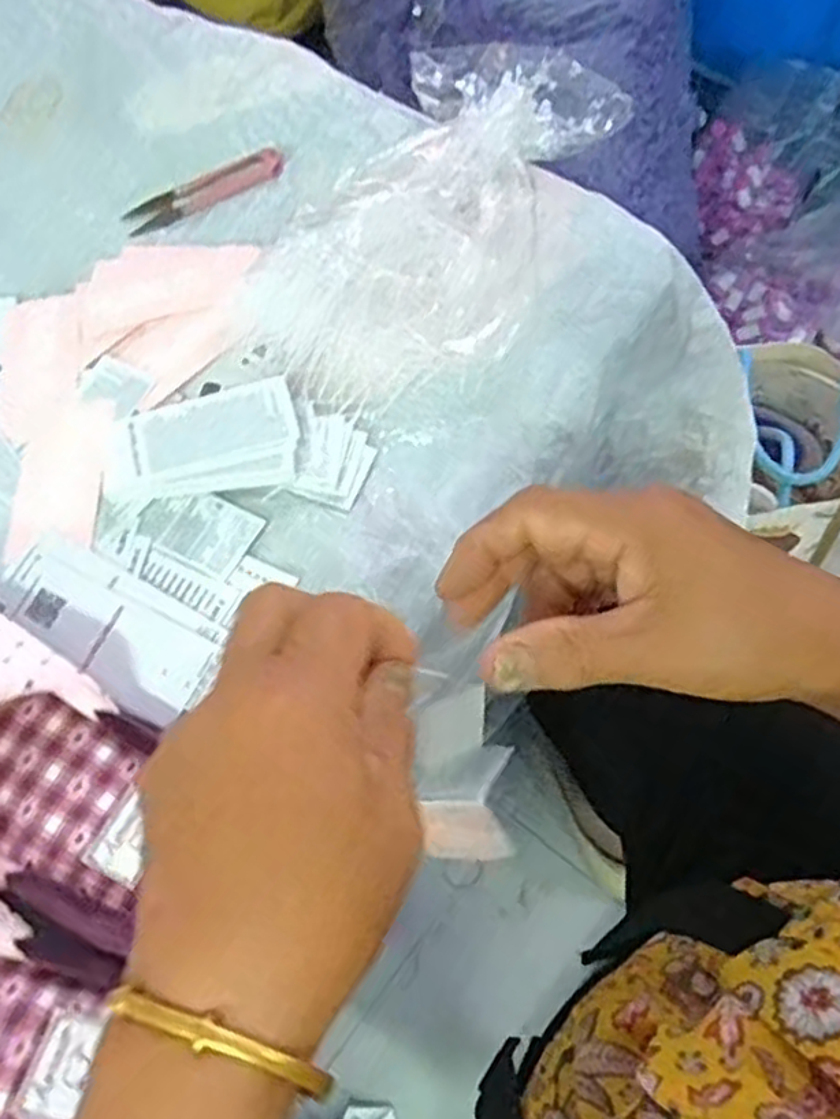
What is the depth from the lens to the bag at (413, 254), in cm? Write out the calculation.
Edges: (557, 55), (322, 406)
True span across the view ≈ 24.3 cm
Span in the image = sqrt((557 - 322)^2 + (406 - 55)^2) = 422 px
Focal length ≈ 840 px
Distance = focal length * true span / span in the image = 840 * 24.3 / 422 = 48.4 cm
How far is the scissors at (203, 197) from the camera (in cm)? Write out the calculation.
Edges: (126, 222), (282, 153)
True span across the view ≈ 10.7 cm
Span in the image = sqrt((282 - 126)^2 + (222 - 153)^2) = 171 px
Distance = focal length * true span / span in the image = 840 * 10.7 / 171 = 52.6 cm
